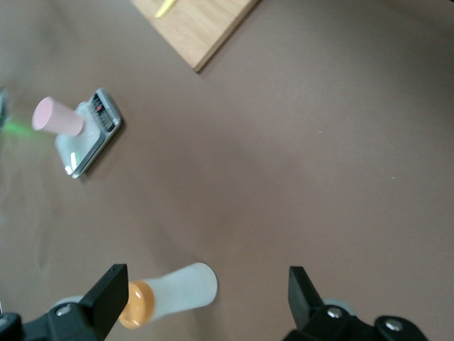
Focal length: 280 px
Can I get the width of the pink cup? Answer: 7.0 cm.
Please report the distance between the lens and the pink cup. Answer: 60.0 cm.
